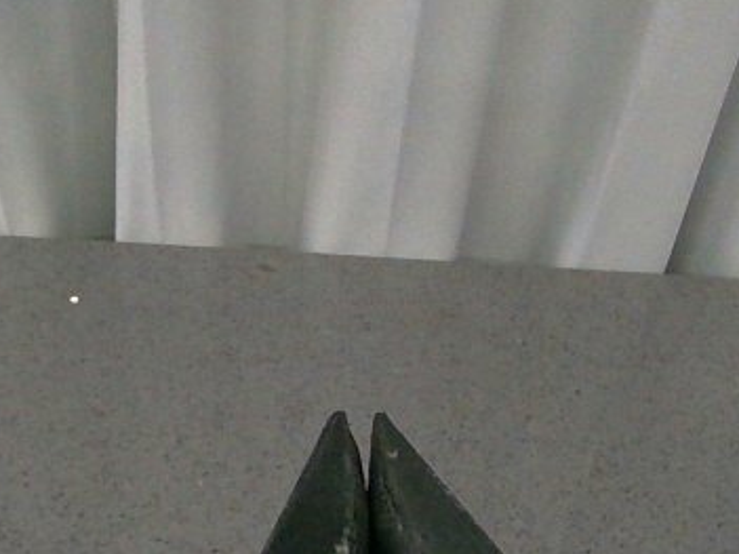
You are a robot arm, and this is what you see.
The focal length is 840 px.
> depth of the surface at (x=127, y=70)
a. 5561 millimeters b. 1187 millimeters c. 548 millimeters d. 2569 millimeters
c
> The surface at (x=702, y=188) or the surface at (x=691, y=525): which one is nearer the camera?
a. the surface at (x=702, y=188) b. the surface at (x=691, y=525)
b
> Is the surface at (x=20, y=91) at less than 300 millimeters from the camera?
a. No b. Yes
a
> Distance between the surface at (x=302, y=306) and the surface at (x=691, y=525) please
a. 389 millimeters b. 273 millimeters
b
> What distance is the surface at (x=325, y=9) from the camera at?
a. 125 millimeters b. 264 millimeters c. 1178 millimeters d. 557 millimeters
d
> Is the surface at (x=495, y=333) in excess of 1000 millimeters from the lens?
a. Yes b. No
b
